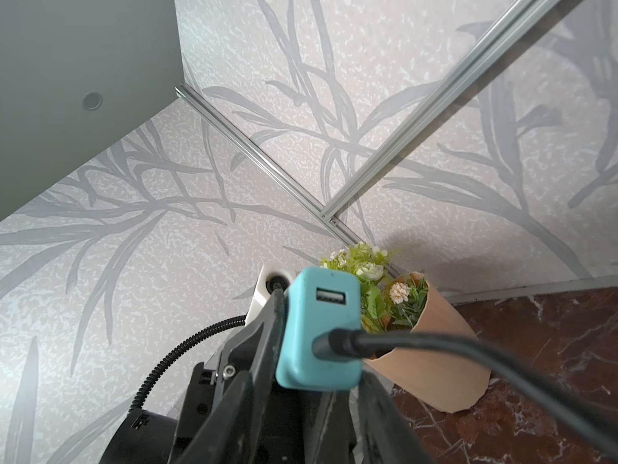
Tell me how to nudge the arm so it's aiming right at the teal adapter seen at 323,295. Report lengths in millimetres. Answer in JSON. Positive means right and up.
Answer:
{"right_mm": 7, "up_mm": 24}
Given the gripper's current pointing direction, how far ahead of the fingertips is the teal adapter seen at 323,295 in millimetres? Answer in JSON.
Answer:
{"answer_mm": 17}
